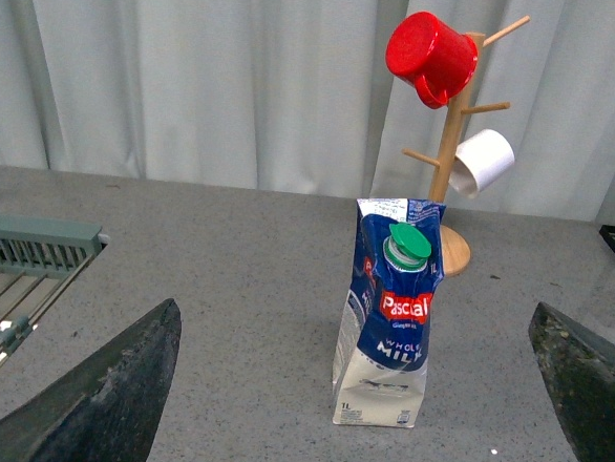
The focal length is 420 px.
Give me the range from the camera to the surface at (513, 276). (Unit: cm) About 57.4 cm from the camera.
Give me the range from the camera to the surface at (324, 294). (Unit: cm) About 52.4 cm from the camera.
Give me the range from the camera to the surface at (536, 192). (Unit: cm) About 69.9 cm from the camera.
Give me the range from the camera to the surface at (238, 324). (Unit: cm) About 47.2 cm from the camera.
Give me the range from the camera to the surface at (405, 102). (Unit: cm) About 62.2 cm from the camera.
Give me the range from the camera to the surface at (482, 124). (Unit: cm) About 62.9 cm from the camera.
